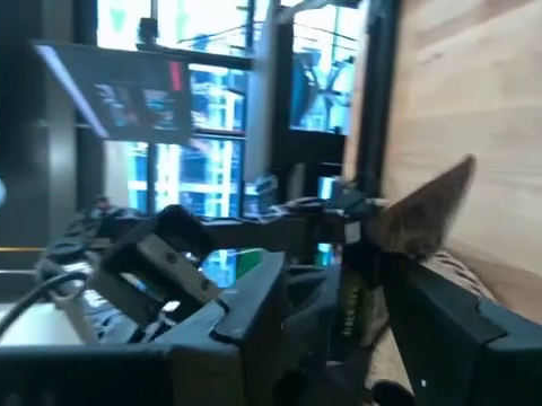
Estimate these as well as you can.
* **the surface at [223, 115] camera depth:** 3.566 m
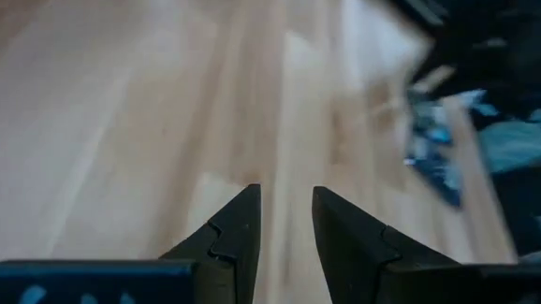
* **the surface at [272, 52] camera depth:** 0.213 m
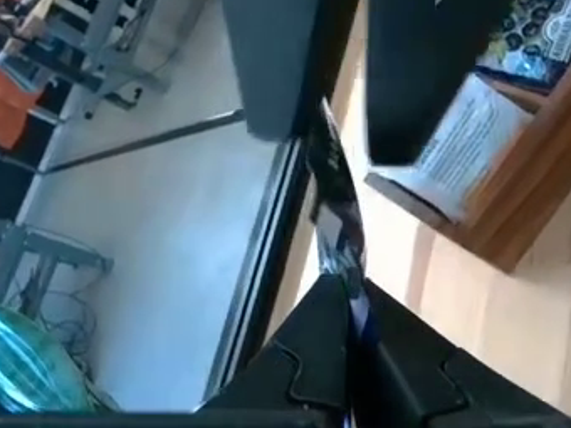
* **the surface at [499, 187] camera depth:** 0.264 m
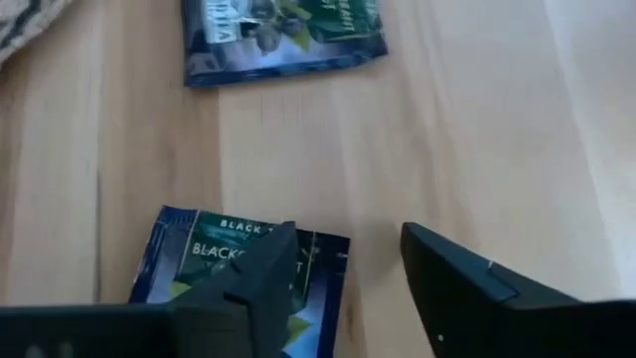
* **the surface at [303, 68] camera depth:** 0.123 m
